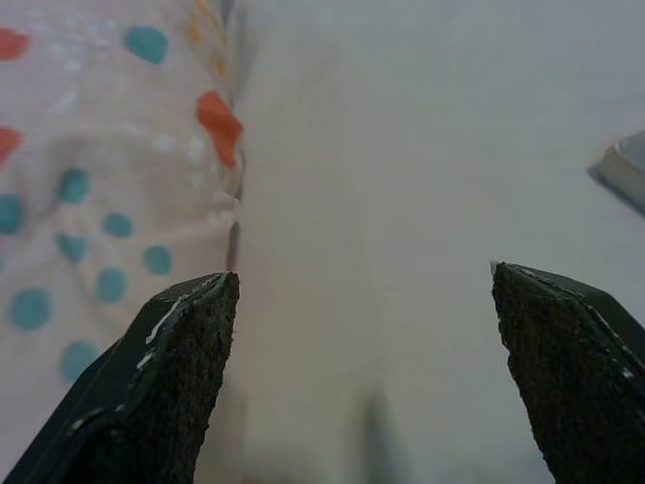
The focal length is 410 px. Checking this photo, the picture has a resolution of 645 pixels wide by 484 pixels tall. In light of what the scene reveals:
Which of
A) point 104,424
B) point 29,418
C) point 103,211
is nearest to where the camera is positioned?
point 104,424

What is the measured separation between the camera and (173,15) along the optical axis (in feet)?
0.866

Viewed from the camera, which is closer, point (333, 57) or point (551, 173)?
point (551, 173)

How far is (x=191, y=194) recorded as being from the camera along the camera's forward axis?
205 mm

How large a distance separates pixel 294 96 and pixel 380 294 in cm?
20.6

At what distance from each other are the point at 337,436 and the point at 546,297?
5.84 inches

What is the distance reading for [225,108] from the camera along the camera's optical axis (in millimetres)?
262

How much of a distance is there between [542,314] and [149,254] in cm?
14.5

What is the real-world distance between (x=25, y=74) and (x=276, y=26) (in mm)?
303

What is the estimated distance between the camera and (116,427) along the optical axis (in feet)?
0.185

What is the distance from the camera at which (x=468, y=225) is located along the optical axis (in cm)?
24.5

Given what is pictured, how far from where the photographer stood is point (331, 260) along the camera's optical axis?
250 millimetres

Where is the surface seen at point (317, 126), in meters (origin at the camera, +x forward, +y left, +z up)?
(0.326, 0.005, 0.091)

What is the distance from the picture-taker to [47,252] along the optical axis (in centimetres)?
14.7

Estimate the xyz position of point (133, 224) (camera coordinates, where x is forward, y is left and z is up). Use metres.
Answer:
(0.173, 0.079, 0.008)

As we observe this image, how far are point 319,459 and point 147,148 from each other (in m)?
0.166

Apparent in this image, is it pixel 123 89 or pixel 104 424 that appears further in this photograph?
pixel 123 89

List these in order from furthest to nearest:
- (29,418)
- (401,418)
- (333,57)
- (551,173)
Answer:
(333,57) > (551,173) > (401,418) > (29,418)

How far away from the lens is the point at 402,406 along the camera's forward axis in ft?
0.653

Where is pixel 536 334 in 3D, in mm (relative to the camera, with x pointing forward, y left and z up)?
(85, -44, -19)

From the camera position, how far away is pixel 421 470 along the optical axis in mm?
185

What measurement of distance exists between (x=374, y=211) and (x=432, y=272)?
0.188 feet
